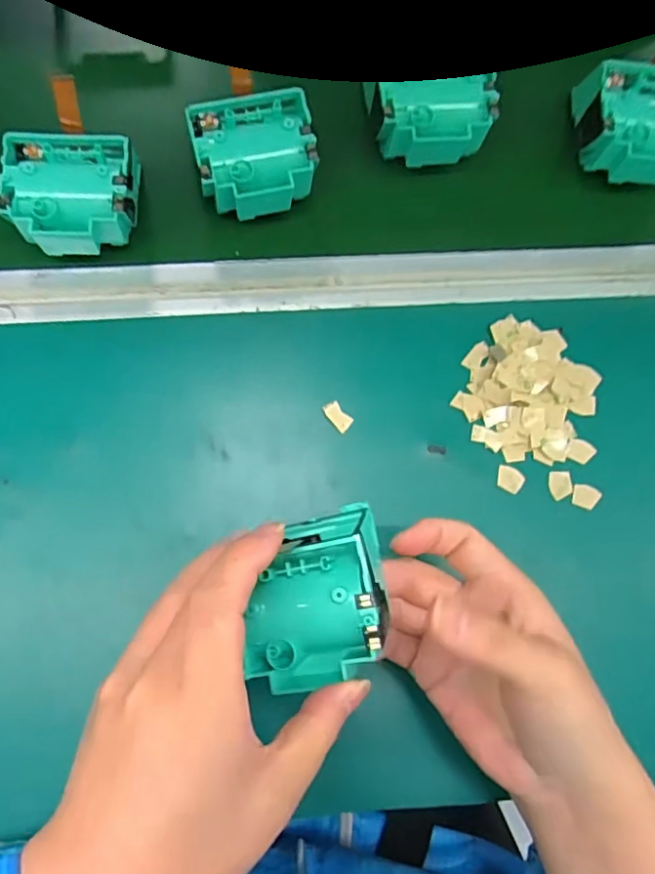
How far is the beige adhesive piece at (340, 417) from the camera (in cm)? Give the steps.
Edges: (326, 404), (349, 429)
Real size ≈ 2.1 cm
Apparent size = sqrt((349 - 326)^2 + (429 - 404)^2) = 34 px
Focal length ≈ 570 px
Distance from the camera = focal length * real size / apparent size = 570 * 2.1 / 34 = 35.2 cm
